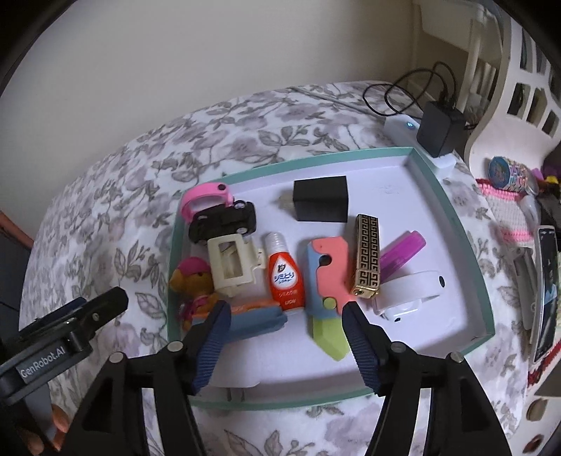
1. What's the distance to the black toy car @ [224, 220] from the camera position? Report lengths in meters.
Maybe 0.208 m.
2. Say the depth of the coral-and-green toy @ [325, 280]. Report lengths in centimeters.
About 17.3 cm from the camera.
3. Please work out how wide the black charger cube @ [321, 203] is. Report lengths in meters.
Maybe 0.051 m.
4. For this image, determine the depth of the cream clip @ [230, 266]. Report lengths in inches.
It's 7.3 in away.
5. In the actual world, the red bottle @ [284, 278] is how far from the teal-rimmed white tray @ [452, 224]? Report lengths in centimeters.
About 18.4 cm apart.
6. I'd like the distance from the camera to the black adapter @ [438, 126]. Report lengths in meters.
0.171 m, roughly.
